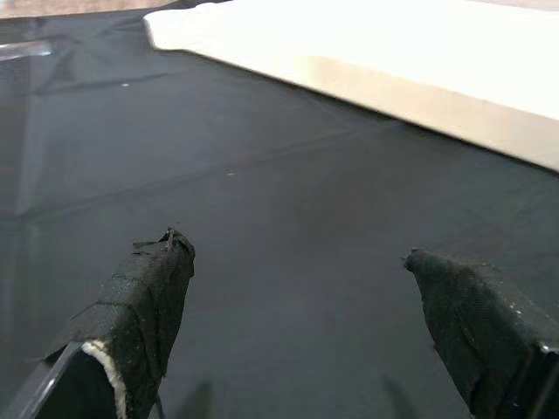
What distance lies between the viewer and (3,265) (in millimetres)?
183

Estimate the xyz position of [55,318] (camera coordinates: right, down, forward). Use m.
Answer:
(-0.105, 0.052, 0.164)

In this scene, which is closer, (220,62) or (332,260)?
(332,260)

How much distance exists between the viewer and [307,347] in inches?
6.14

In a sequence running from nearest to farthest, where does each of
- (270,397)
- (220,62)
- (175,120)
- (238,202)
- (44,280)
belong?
(270,397)
(44,280)
(238,202)
(175,120)
(220,62)

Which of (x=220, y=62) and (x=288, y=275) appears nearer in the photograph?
(x=288, y=275)

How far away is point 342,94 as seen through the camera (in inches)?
12.64

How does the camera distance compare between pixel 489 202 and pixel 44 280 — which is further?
pixel 489 202

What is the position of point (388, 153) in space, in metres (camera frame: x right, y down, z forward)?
(0.079, -0.040, 0.269)

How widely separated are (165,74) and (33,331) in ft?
0.969

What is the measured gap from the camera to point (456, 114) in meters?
0.266

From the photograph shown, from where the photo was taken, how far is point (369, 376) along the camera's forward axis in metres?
0.147

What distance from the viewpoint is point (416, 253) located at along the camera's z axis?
101 millimetres

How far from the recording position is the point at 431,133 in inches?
11.39

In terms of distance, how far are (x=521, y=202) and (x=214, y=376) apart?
0.212m

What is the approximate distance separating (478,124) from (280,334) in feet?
0.689

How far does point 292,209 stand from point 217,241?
0.051 m

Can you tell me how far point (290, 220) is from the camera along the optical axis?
0.214m

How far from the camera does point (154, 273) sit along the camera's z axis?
7.6cm

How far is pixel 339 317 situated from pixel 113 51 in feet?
1.429

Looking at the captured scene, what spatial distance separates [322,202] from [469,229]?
89mm

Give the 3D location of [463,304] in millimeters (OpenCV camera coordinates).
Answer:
(40, 22, 78)

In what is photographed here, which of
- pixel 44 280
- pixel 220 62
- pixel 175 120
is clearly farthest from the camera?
pixel 220 62
